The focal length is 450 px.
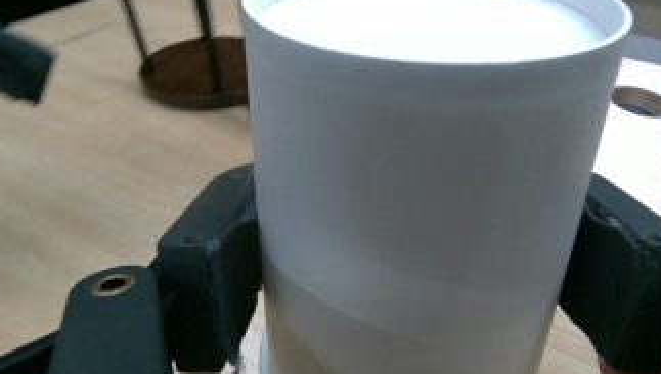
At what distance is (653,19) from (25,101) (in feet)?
5.02

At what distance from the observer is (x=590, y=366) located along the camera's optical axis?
17.8cm

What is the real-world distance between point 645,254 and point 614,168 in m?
0.25

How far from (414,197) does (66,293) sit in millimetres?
212

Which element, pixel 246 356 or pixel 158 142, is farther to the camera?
pixel 158 142

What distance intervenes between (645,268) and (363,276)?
42 mm

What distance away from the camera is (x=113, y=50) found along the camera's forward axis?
1.341ft

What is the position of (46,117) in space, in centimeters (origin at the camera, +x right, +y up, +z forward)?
(-19.9, 4.9, 32.6)

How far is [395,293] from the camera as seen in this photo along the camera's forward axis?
0.06 m

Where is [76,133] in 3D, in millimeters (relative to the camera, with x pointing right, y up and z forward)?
(-169, 36, 310)

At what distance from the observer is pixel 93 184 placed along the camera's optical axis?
0.27 meters

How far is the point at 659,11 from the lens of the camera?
1173 millimetres

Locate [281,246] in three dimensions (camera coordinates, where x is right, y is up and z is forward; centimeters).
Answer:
(-0.7, -0.9, 7.0)

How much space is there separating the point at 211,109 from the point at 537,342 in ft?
0.97

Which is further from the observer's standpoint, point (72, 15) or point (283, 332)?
point (72, 15)

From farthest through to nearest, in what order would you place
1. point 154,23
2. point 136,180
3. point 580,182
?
point 154,23 → point 136,180 → point 580,182

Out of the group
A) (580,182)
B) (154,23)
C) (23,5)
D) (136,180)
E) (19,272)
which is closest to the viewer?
(580,182)

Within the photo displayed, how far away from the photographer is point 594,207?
7.6 cm

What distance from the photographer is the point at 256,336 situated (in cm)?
19.5

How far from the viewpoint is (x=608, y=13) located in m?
0.06

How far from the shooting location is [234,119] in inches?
12.63

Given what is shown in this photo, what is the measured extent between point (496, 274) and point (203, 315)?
4.3 cm

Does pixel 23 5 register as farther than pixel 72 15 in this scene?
Yes
